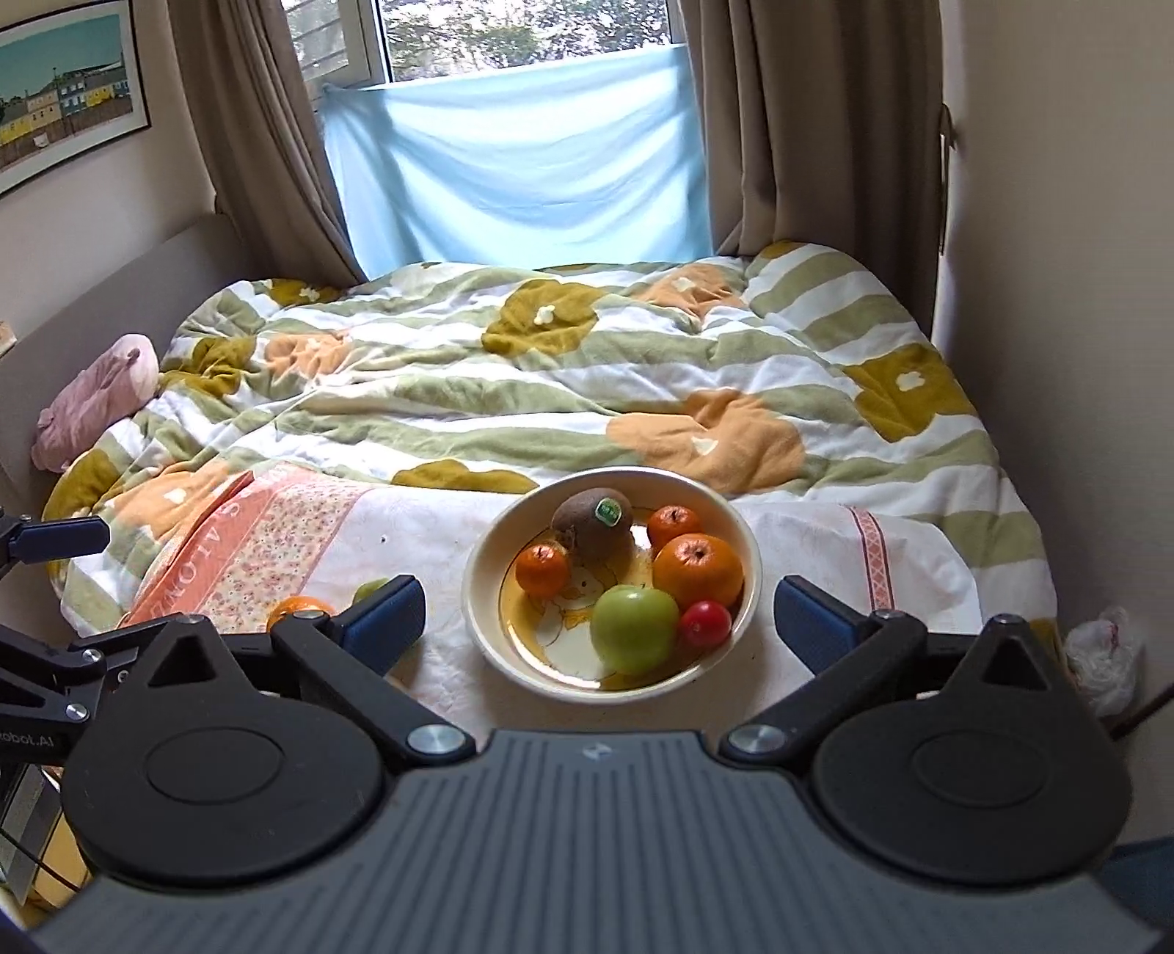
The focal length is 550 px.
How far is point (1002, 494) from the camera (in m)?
0.552
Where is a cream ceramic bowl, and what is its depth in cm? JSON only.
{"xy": [650, 488], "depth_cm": 42.5}
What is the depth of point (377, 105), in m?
1.323
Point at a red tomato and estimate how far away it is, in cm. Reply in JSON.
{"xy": [706, 624], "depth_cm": 29.3}
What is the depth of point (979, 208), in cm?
88.0
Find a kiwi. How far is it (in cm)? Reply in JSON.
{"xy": [593, 521], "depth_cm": 37.6}
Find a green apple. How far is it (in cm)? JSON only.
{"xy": [633, 621], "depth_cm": 29.7}
